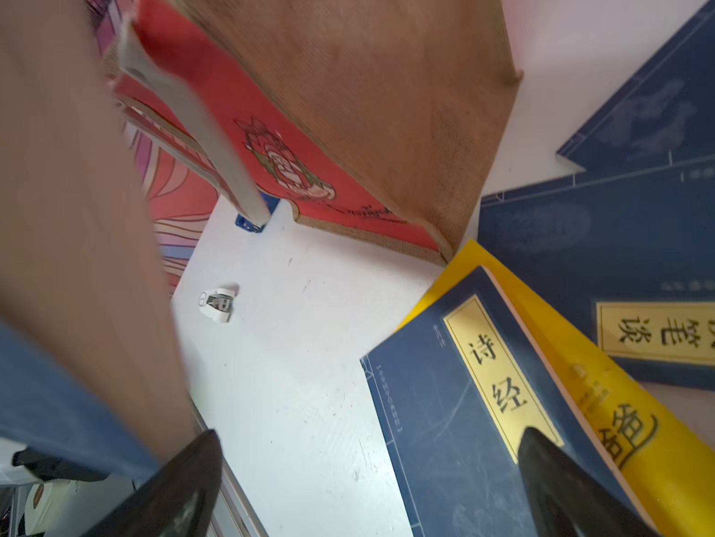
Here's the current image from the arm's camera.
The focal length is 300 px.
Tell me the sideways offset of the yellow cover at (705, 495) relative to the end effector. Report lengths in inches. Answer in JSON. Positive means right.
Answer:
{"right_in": 5.9}
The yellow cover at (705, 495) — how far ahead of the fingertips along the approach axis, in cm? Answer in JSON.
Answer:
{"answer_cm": 1.9}
